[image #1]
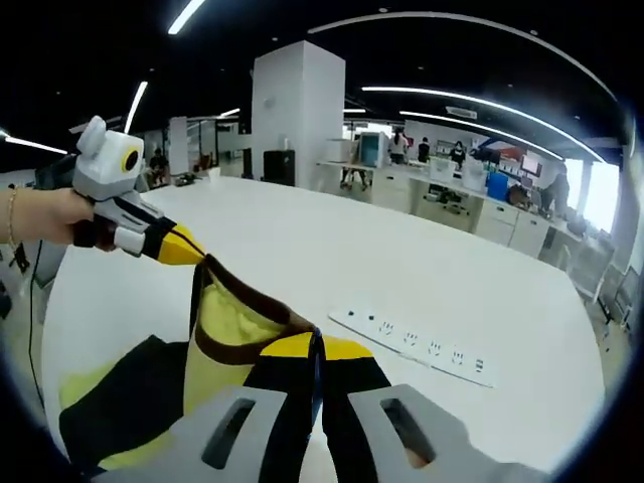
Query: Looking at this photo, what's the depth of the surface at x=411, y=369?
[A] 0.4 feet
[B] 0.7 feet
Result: B
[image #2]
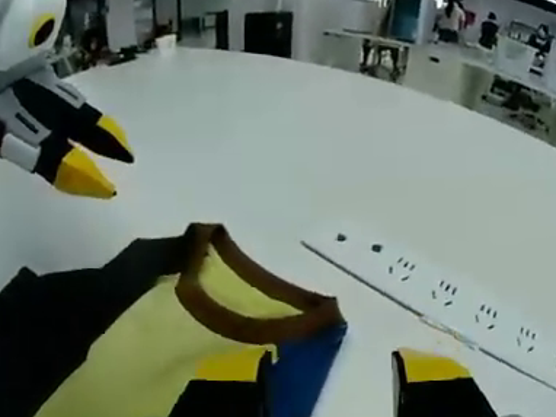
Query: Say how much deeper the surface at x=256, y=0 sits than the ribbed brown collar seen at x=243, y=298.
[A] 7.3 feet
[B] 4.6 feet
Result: A
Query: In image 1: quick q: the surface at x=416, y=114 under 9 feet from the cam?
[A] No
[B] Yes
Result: A
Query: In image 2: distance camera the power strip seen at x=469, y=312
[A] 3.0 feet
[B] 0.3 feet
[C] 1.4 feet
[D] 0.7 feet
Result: D
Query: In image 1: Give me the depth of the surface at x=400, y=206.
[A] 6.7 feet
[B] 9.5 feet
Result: A
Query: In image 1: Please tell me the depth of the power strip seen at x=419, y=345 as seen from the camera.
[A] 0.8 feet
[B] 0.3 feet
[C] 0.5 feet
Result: A
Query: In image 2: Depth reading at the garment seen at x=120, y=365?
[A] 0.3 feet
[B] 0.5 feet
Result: B
